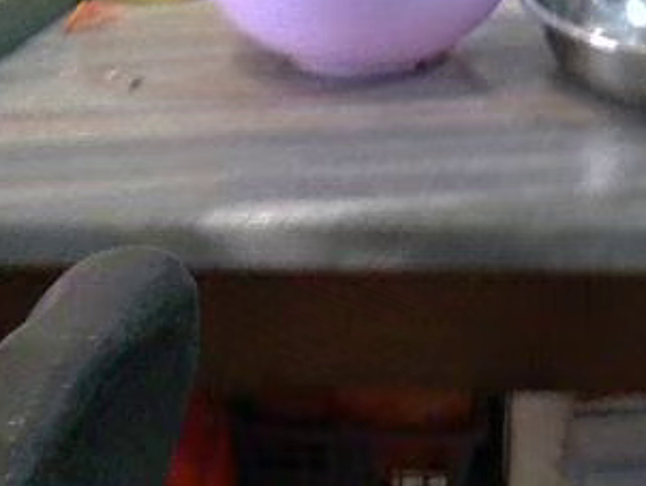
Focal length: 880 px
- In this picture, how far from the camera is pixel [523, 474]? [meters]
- 0.882 m, roughly.
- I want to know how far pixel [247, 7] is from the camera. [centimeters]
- 31.7 cm.
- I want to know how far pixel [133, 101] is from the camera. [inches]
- I'd estimate 13.5 in.
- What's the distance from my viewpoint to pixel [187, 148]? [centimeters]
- The camera is 30.1 cm from pixel [187, 148].
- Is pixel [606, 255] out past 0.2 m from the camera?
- Yep
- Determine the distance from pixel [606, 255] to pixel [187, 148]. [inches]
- Looks like 5.7 in.
